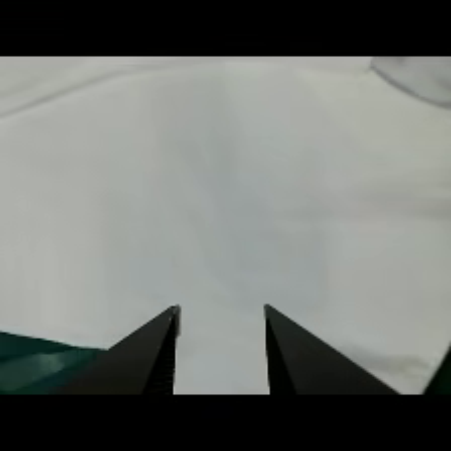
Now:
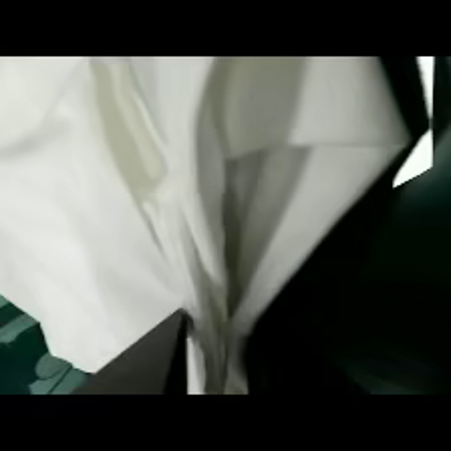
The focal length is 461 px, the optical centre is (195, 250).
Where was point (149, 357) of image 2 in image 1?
on the gripper
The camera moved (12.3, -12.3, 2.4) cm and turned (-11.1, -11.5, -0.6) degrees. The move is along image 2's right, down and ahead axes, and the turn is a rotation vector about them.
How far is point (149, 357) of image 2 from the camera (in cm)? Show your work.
In image 1: it moves with the camera, so can't triangulate
Depth ≈ 12.3 cm
